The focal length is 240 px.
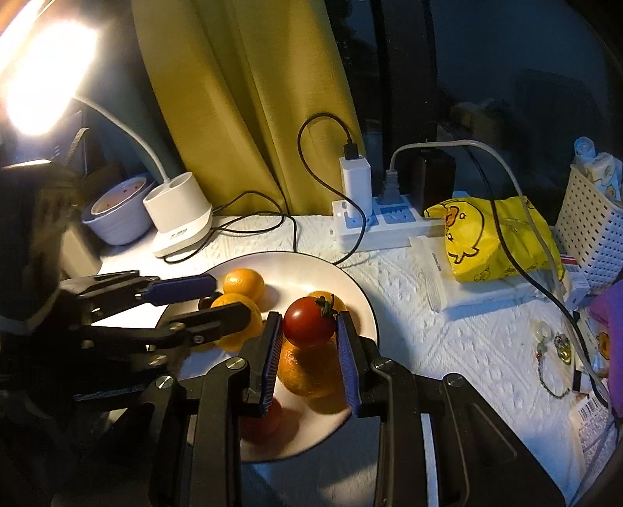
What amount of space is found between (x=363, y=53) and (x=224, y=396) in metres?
0.342

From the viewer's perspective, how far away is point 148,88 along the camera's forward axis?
22.1 centimetres

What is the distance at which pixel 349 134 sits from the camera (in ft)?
0.737

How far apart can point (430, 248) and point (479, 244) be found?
0.059 m

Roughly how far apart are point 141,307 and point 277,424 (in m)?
0.212

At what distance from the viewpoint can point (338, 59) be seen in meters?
0.162

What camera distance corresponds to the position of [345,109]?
0.205 metres

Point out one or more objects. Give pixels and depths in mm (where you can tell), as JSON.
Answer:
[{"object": "yellow duck-print bag", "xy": [495, 238], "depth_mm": 141}, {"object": "pale bowl", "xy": [116, 215], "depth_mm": 268}, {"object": "flat white packet", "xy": [474, 291], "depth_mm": 160}, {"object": "white power strip", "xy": [373, 230], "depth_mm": 235}, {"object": "white perforated basket", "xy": [592, 233]}, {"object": "red tomato", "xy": [309, 321], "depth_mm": 112}]

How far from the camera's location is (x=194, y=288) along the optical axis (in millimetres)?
166

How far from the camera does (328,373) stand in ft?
0.397

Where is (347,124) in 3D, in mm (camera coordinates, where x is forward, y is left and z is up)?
(218, -40, 133)

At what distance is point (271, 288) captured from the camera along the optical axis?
0.217m

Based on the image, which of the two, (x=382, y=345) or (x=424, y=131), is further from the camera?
(x=424, y=131)

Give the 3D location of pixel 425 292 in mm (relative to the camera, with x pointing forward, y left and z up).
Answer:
(194, -103, -33)

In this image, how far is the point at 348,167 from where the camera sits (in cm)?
22.3

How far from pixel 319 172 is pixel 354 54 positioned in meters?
0.165

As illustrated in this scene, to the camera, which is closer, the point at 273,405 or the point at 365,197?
the point at 273,405
